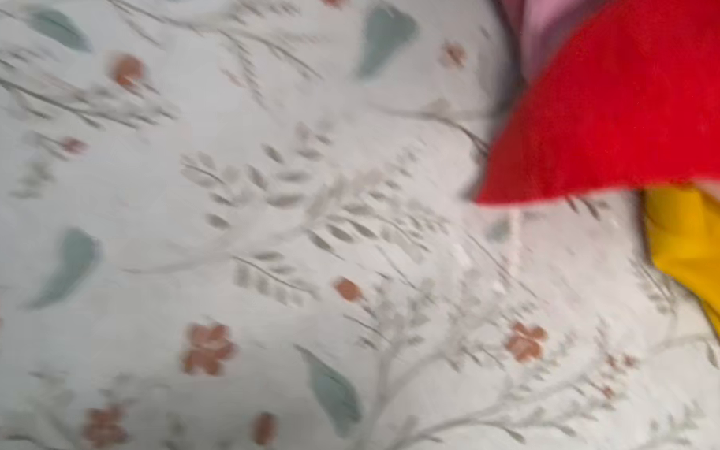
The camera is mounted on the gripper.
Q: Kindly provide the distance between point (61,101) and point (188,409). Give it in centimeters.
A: 10.4 cm
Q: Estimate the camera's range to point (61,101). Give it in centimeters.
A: 18.4 cm
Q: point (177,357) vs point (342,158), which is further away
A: point (342,158)
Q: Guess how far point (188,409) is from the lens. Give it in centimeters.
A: 15.7 cm
